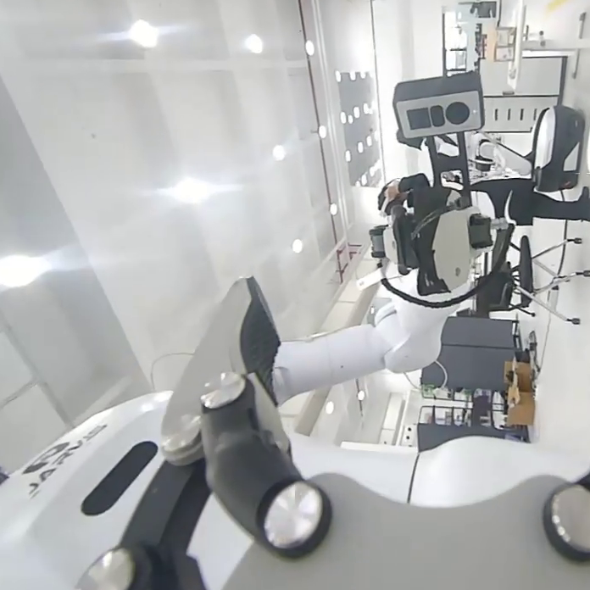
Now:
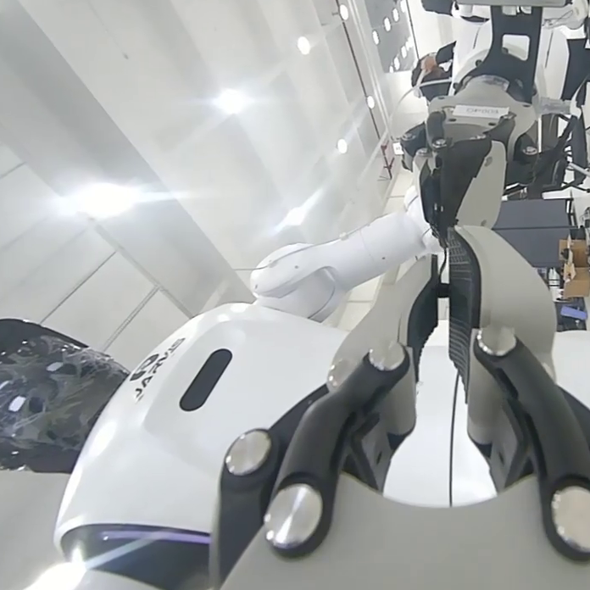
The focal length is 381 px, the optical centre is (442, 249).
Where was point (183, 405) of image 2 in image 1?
[85, 508]
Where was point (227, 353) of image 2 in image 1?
[152, 446]
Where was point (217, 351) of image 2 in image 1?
[141, 443]
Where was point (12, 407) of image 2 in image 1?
out of view
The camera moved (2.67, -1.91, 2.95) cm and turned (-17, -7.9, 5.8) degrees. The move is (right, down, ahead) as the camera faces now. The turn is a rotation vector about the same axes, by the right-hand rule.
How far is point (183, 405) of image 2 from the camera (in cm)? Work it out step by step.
Match in image 1: (85, 508)
Lens distortion: small
Without the rotation = (85, 508) rotated by (17, 7.9, -5.8) degrees = (227, 375)
Disparity in x = 227 − 183 = 44 px
Pixels from centre = 227 − 442 = -215 px
Depth = (focal length × move right − pixels from centre × move ahead) / disparity = (381 × 2.67 − (-215) × 2.95) / 44 = (1017.27 − (-634.25)) / 44 = 1651.52 / 44 = 37.5 cm
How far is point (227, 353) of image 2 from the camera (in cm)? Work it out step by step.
Match in image 1: (152, 446)
Lens distortion: small
Without the rotation = (152, 446) rotated by (17, 7.9, -5.8) degrees = (263, 329)
Disparity in x = 263 − 227 = 36 px
Pixels from centre = 263 − 442 = -179 px
Depth = (focal length × move right − pixels from centre × move ahead) / disparity = (381 × 2.67 − (-179) × 2.95) / 36 = (1017.27 − (-528.05)) / 36 = 1545.32 / 36 = 42.9 cm
